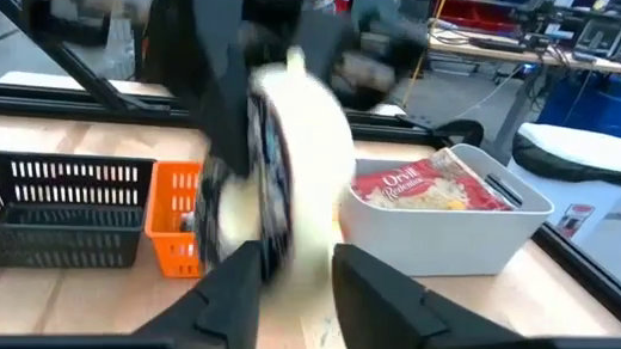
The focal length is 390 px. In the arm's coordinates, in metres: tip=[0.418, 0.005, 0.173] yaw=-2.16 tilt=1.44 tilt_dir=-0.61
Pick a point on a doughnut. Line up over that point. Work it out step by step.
Doughnut: at (286, 176)
Where the gripper would land: (294, 254)
Error right in the image ~ -0.005 m
Error up in the image ~ 0.007 m
Image right, in the arm's axes = (cos(yaw), sin(yaw)) = (cos(-2.16), sin(-2.16)) = (-0.556, -0.831)
Image up, in the arm's axes = (-sin(yaw), cos(yaw)) = (0.831, -0.556)
Move = error right * image right + error up * image up = -0.005 * (-0.556, -0.831) + 0.007 * (0.831, -0.556) = (0.009, 0.000) m
New position = tip + move = (0.418, 0.005) + (0.009, 0.000) = (0.427, 0.005) m
Length of the move = sqrt(0.009**2 + 0.000**2) = 0.009 m
Lined up before the move (within 0.02 m)? 0.009 < 0.02, so yes
